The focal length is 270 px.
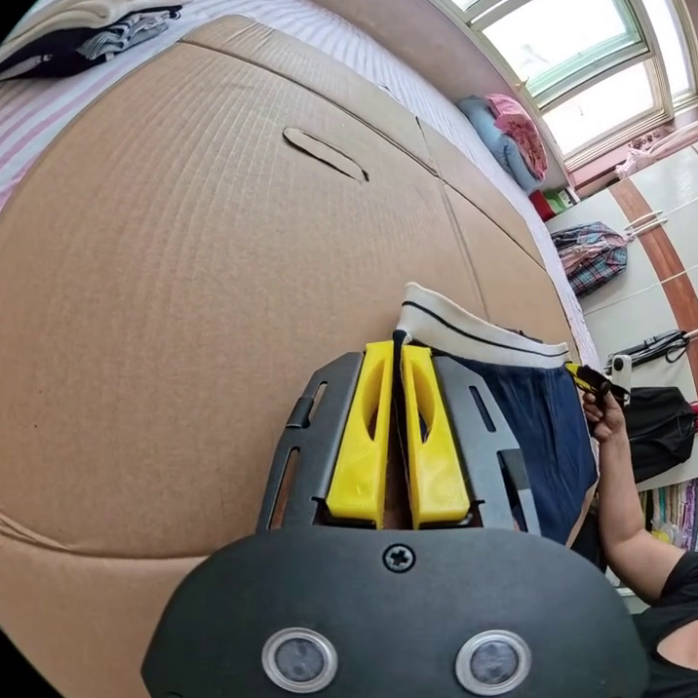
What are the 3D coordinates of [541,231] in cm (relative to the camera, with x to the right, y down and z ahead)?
(112.5, -71.2, 128.2)

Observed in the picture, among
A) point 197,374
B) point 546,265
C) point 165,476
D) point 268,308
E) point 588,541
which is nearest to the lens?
point 165,476

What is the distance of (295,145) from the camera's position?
0.820 feet

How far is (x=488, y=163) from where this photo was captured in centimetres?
104.0

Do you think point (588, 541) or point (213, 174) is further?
point (588, 541)

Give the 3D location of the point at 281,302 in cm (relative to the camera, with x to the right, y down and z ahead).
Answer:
(-4.7, -3.2, 18.8)

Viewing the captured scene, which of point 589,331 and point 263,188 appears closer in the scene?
point 263,188

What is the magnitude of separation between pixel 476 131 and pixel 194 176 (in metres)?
1.86

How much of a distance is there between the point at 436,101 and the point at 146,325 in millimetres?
1507

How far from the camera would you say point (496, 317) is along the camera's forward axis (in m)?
0.40

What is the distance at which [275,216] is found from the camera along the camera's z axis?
0.21 metres

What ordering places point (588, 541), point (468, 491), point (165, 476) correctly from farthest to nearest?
point (588, 541)
point (165, 476)
point (468, 491)

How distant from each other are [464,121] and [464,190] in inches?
47.34

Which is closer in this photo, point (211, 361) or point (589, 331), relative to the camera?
point (211, 361)

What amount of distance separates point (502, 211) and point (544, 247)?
0.69 meters

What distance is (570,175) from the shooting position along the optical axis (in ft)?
6.09

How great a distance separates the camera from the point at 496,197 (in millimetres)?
731

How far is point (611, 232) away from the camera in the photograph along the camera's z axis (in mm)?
1439

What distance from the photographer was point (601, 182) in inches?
64.94

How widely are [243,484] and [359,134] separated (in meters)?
0.45

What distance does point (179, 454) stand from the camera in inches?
4.76

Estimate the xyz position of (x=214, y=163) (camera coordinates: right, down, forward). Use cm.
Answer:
(-11.7, -15.1, 18.5)

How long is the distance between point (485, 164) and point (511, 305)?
951 mm
